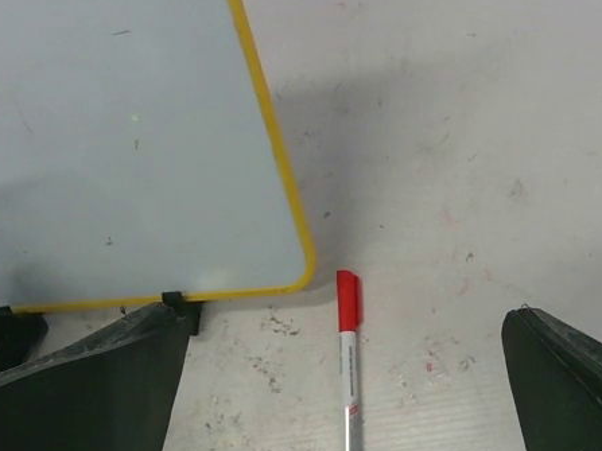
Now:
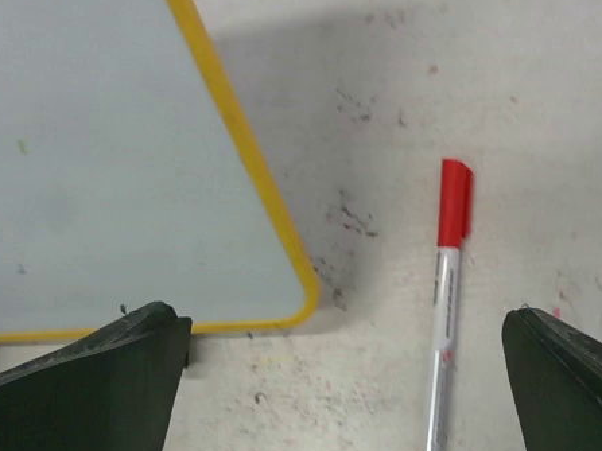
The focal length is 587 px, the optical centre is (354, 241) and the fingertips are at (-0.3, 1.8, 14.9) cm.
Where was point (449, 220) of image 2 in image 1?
[344, 315]
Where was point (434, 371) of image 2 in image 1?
[346, 421]
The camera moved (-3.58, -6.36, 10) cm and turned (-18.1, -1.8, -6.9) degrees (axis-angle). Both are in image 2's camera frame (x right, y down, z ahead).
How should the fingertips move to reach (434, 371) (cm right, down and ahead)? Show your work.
In image 1: (346, 421)
Lens distortion: small
With the camera's turn undone = (346, 421) rotated by (18.1, 1.8, 6.9) degrees = (355, 230)
Shift in y = 230 - 371 = -141 px
Pixels from centre = 230 - 241 = -11 px
Depth = (focal length * move down - pixels from centre * move ahead) / shift = (587 * (-6.36) - (-11) * 10) / (-141) = (-3733.32 - (-110)) / (-141) = -3623.32 / (-141) = 25.7 cm
Right of the camera = (x - centre x) * depth / focal length = (434 - 354) * 25.7 / 587 = 3.5 cm
Down from the camera = (y - centre y) * depth / focal length = (371 - 241) * 25.7 / 587 = 5.7 cm
Offset = (right, down, depth) - fingertips = (3.5, 5.7, 25.7) - (-0.3, 1.8, 14.9) = (3.8, 3.9, 10.8) cm
Between the fingers? no
